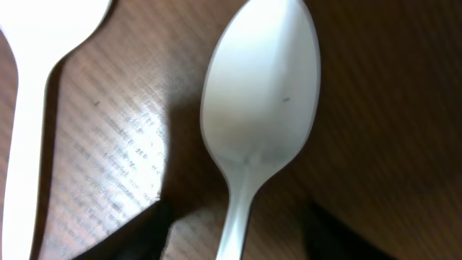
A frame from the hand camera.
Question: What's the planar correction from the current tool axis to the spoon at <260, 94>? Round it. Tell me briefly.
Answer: You'd move 1 cm right and 5 cm up.

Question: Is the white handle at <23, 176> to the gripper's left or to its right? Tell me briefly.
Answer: The answer is left.

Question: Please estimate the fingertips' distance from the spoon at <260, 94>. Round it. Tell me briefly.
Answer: Distance is 5 cm.

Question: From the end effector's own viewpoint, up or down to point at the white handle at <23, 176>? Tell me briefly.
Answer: Up.

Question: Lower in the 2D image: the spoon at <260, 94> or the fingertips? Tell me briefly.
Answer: In the 2D image, the fingertips appear lower than the spoon at <260, 94>.

